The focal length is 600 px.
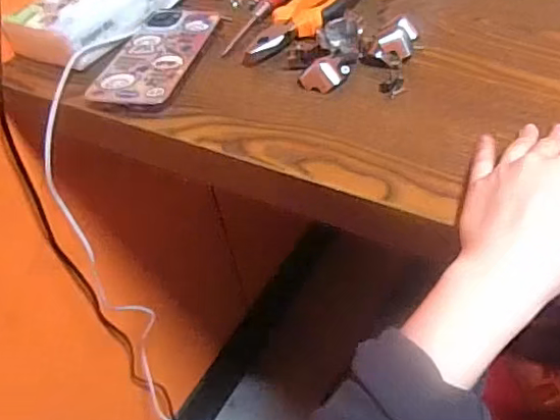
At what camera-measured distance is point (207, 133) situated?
0.447 m

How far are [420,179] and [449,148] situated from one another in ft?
0.118

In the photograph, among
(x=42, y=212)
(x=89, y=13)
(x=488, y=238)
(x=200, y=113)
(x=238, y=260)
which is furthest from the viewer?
(x=238, y=260)

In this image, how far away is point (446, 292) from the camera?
306 millimetres

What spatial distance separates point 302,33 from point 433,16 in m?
0.120

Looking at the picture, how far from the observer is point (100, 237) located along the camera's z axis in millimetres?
702

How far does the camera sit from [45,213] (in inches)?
24.55

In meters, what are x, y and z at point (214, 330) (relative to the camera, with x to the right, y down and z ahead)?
(-0.101, 0.195, 1.012)

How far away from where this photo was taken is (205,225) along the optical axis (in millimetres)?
884

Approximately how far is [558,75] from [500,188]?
16.8 centimetres

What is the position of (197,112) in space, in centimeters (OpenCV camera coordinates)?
(-6.1, -7.5, 46.5)

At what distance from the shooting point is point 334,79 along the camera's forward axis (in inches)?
18.02

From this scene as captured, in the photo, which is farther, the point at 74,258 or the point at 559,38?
the point at 74,258

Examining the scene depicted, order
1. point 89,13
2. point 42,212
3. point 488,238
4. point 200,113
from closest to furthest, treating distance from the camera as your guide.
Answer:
point 488,238 → point 200,113 → point 89,13 → point 42,212

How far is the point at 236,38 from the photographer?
518 mm

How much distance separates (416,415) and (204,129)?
0.838ft

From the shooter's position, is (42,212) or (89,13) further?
(42,212)

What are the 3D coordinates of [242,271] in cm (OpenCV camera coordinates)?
(-6.0, 10.3, 104.9)

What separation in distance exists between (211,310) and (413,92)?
62.0 cm

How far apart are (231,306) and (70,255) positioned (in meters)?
0.410

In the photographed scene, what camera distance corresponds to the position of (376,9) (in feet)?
1.744

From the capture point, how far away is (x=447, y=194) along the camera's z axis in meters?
0.372
